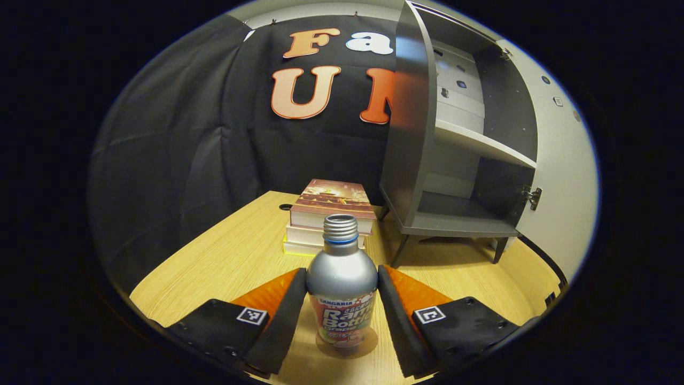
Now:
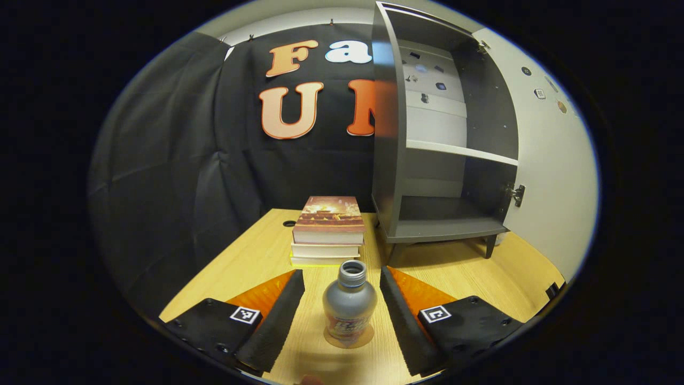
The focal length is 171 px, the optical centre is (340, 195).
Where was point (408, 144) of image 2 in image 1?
[438, 122]
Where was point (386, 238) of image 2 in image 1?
[401, 228]
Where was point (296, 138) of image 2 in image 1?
[305, 119]
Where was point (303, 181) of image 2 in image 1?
[306, 164]
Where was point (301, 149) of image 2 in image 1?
[308, 131]
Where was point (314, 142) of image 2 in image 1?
[323, 125]
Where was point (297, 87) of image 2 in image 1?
[313, 70]
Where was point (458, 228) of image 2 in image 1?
[473, 225]
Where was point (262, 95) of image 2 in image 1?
[275, 74]
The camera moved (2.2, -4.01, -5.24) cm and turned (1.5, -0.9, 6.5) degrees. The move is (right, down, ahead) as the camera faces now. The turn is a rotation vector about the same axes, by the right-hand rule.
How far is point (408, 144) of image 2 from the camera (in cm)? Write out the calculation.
Same point in image 1: (438, 122)
Lens distortion: too large to triangulate
Depth: about 26.1 cm
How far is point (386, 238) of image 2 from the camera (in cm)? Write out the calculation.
Same point in image 1: (401, 228)
Lens distortion: too large to triangulate
Depth: about 32.0 cm
